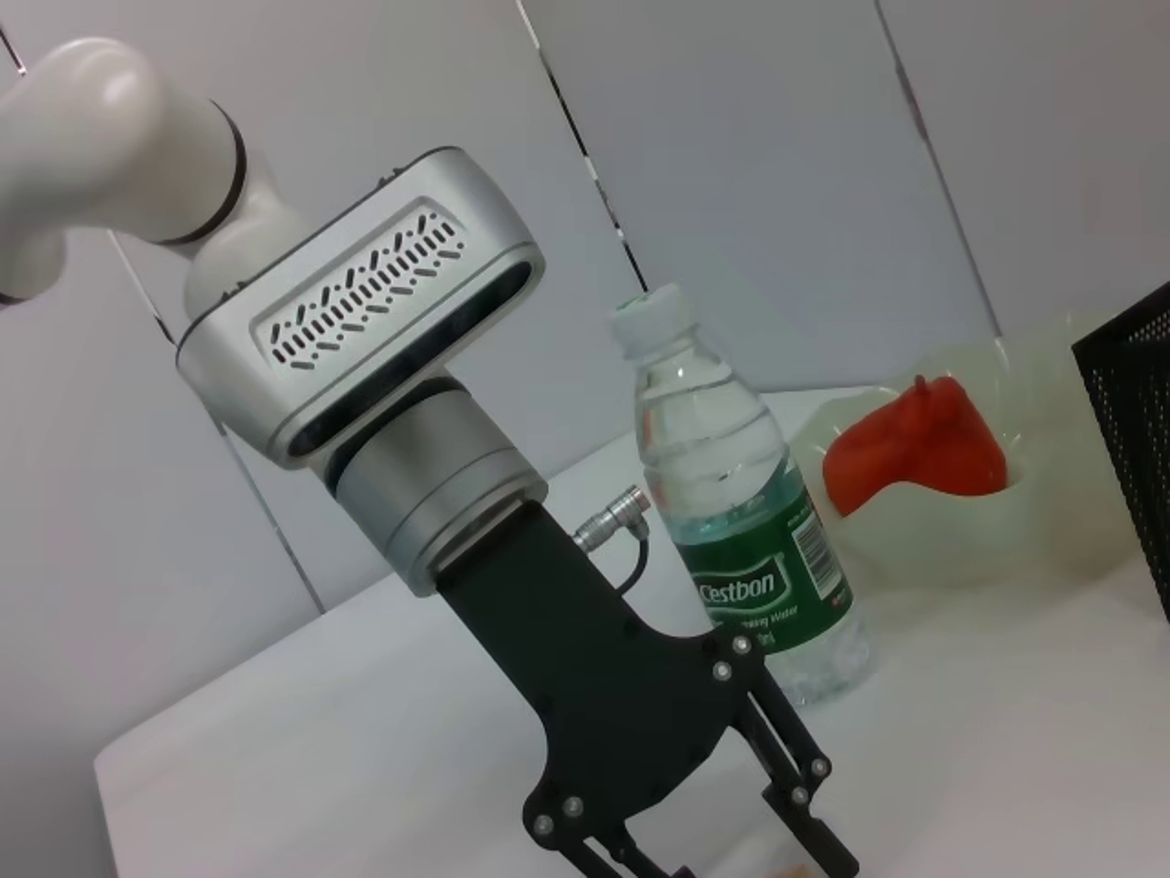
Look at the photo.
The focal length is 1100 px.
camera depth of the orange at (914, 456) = 54 centimeters
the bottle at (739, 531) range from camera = 44 centimeters
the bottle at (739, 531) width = 6 centimeters
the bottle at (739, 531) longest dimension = 18 centimeters
